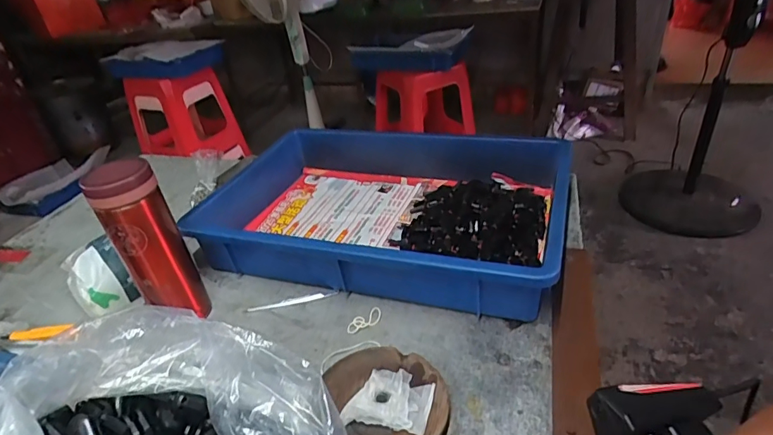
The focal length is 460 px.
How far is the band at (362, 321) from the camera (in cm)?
48.4
